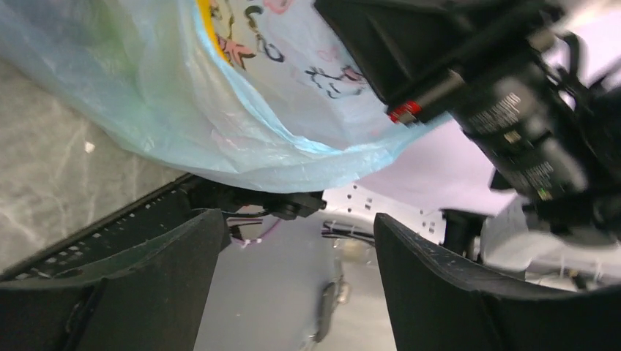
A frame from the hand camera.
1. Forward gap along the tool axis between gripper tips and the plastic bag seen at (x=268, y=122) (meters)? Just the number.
0.097
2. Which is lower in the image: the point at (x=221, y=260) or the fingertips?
the point at (x=221, y=260)
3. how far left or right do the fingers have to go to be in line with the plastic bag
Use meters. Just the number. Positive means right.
-0.025
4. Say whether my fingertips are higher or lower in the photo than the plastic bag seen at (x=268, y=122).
lower
